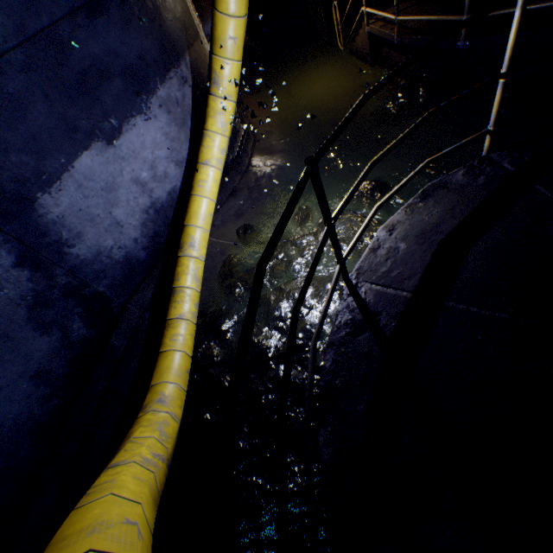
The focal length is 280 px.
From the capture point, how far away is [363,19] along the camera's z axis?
7801 mm

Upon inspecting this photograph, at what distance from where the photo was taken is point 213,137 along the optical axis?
13.0 ft

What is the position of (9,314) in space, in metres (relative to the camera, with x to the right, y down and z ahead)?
(-2.68, 0.39, 2.78)

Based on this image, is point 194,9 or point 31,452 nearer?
point 31,452

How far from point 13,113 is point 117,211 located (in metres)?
1.29

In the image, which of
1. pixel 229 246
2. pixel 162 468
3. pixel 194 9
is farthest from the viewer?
pixel 194 9

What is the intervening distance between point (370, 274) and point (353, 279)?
0.49 feet

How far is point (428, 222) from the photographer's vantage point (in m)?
2.54

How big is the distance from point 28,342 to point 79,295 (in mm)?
701

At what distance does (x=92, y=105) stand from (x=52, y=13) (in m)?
0.77

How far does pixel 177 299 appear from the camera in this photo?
12.0ft

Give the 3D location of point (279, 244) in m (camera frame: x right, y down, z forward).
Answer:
(0.05, -0.49, 4.16)

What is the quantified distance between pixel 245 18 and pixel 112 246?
130 inches

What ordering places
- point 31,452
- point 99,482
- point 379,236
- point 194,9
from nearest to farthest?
point 99,482 < point 379,236 < point 31,452 < point 194,9

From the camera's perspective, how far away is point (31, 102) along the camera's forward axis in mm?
2725

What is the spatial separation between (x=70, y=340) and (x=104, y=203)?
1.72 m

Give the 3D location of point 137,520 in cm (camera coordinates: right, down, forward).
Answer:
(-58, 102, 115)

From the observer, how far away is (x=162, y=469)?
192cm

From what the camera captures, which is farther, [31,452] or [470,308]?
[31,452]

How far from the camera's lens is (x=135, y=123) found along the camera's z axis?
3.57 m

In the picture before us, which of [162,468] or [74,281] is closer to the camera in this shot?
[162,468]

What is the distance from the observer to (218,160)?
407cm

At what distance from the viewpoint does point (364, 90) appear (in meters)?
6.29
